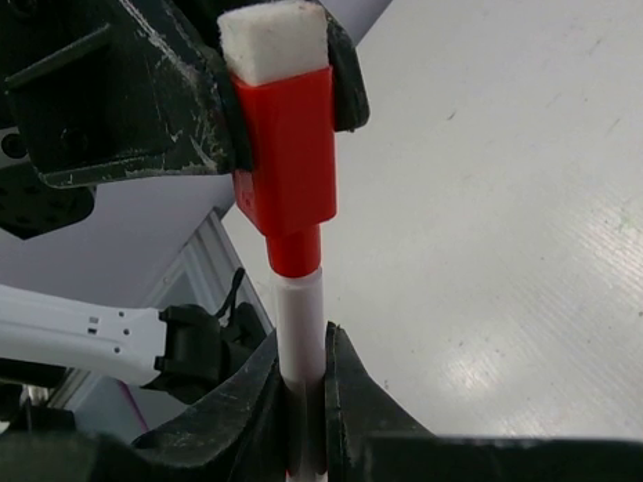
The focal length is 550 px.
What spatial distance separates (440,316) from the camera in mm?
493

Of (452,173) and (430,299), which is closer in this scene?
(430,299)

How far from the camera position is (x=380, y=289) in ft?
1.810

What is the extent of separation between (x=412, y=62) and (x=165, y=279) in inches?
19.04

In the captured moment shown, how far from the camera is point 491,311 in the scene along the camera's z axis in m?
0.460

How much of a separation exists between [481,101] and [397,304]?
0.221 m

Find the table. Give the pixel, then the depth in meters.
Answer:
(567, 218), 0.444 meters

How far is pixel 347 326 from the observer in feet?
1.847

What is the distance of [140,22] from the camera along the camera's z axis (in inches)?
3.05

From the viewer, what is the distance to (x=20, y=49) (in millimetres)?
123

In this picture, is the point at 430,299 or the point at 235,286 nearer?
the point at 430,299

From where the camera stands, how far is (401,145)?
606mm

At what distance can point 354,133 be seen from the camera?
668 mm

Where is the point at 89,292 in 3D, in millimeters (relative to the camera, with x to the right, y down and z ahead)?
(-351, 78, 823)

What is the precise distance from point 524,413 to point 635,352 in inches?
3.61

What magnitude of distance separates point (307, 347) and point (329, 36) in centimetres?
5.5

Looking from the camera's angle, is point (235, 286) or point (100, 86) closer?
point (100, 86)

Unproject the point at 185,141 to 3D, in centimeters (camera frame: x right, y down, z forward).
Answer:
(-2.0, -1.4, 8.0)
